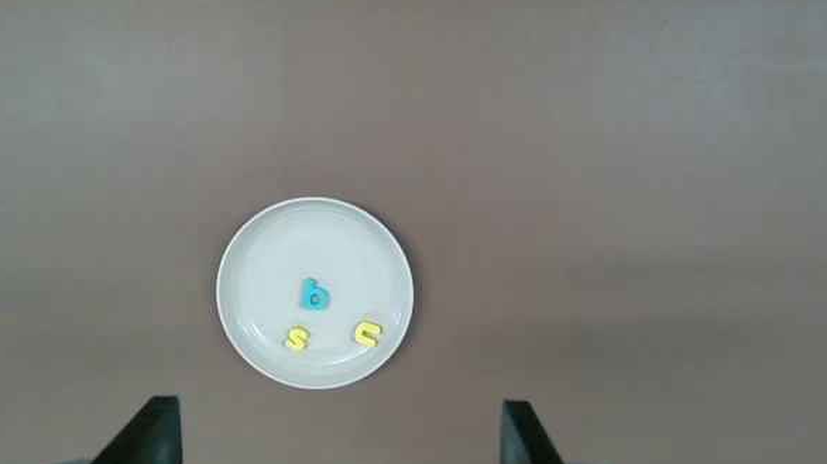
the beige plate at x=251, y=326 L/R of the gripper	left
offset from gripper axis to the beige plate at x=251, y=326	12 centimetres left, then 11 centimetres down
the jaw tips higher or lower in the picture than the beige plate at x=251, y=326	lower
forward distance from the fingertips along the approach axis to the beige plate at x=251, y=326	40 centimetres
